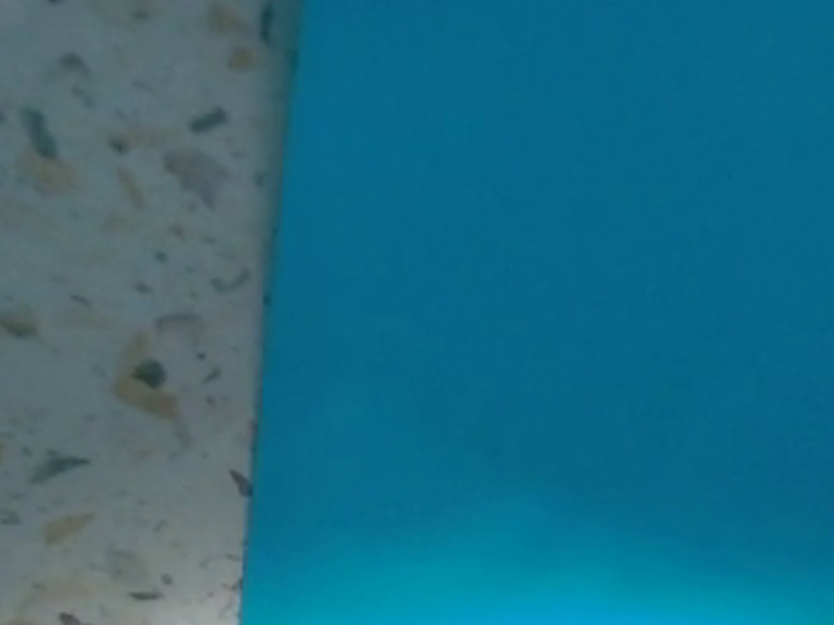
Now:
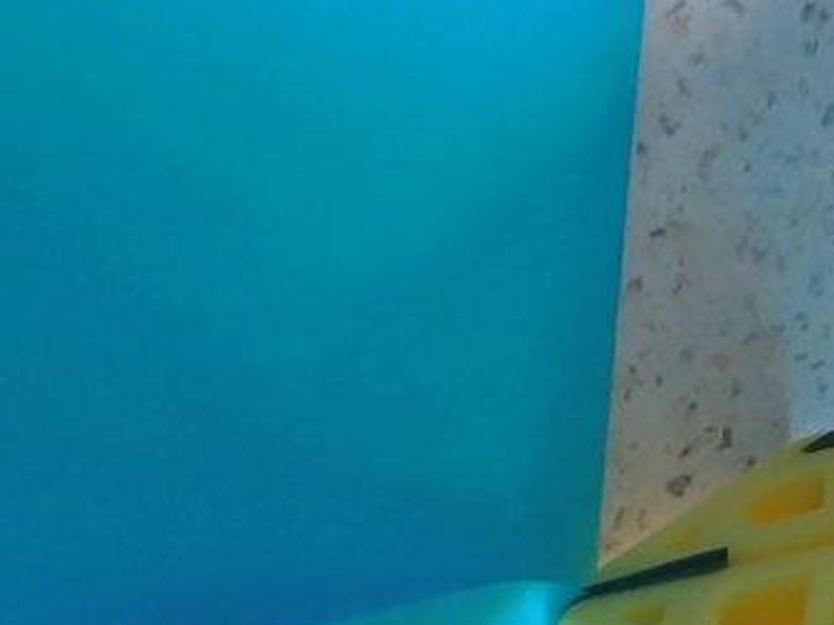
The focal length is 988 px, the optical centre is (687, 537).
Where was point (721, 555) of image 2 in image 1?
moved
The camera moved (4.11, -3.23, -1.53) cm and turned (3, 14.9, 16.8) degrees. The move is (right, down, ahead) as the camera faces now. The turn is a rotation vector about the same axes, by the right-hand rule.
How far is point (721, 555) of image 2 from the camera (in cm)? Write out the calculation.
Match in image 1: it moved, so can't triangulate
Depth ≈ 11.1 cm
